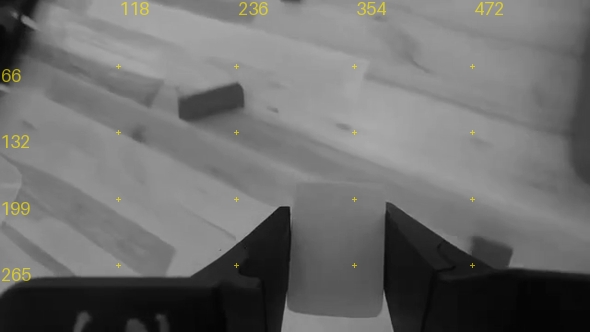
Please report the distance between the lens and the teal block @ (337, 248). Approx. 93 millimeters
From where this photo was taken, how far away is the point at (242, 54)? Approx. 346 millimeters
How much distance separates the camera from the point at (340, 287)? Approx. 92 millimeters
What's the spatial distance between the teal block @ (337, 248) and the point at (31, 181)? Approx. 491 millimeters
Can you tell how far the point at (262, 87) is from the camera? Approx. 332 millimeters
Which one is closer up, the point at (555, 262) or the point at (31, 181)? The point at (555, 262)
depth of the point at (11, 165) Approx. 418 millimeters
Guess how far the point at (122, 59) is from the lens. Approx. 395 millimeters
